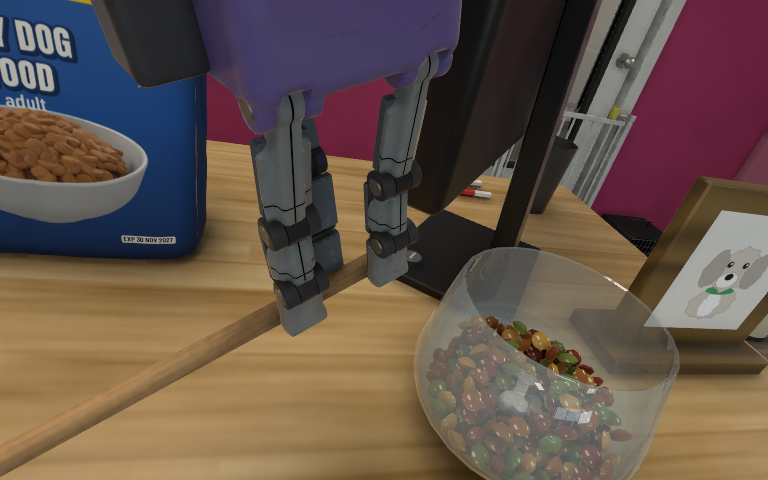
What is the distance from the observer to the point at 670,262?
1.315 feet

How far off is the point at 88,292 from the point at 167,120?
168 millimetres

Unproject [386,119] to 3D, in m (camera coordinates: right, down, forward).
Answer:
(0.001, -0.047, 0.170)

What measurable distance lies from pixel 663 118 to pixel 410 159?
249.0cm

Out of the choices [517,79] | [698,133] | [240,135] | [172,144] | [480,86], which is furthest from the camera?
[698,133]

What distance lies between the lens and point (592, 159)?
2.252 metres

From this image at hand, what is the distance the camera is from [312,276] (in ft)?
0.640

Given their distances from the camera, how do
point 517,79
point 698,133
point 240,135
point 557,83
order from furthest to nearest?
point 698,133
point 240,135
point 557,83
point 517,79

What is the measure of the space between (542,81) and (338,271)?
0.979 feet

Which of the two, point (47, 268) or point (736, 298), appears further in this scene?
point (736, 298)

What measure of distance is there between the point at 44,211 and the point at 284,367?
0.256 m

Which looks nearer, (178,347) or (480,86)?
(480,86)

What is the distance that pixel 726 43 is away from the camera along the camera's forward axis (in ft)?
6.639

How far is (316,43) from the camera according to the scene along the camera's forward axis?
0.117m

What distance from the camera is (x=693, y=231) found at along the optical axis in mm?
384

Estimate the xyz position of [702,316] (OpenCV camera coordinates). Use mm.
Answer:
(329, 79, 453)

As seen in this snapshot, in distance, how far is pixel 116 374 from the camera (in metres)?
0.325

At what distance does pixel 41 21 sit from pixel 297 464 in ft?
1.183

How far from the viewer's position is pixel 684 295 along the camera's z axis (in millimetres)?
429

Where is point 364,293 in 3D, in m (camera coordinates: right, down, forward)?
(-0.021, 0.057, 0.466)

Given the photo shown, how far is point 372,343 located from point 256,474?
15.2 cm

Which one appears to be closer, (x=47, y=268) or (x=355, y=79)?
(x=355, y=79)

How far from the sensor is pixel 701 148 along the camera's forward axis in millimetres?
2322
